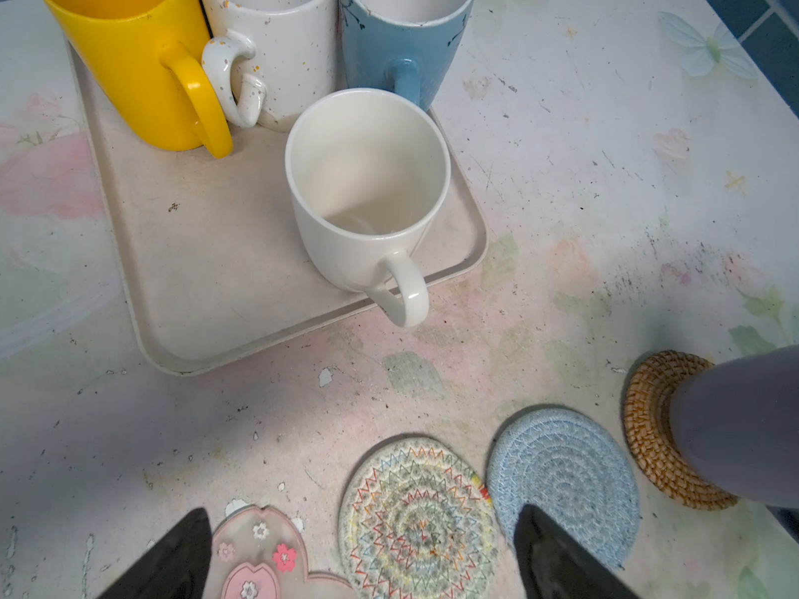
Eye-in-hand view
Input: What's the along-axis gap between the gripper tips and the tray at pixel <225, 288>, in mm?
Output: about 176 mm
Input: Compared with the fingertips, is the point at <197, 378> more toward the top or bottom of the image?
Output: top
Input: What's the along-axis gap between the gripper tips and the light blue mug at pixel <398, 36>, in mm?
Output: about 177 mm
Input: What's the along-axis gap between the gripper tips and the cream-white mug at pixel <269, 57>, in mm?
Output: about 202 mm
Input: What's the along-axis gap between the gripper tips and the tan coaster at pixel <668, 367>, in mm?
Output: about 158 mm
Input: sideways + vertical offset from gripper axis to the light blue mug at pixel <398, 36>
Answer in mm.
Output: right 24 mm; up 139 mm
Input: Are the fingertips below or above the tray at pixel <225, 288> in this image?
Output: below
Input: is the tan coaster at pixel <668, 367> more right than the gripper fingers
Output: yes
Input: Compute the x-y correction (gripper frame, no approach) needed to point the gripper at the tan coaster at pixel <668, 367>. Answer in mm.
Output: right 244 mm; down 57 mm
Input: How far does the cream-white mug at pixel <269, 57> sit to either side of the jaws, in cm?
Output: left 5.6 cm
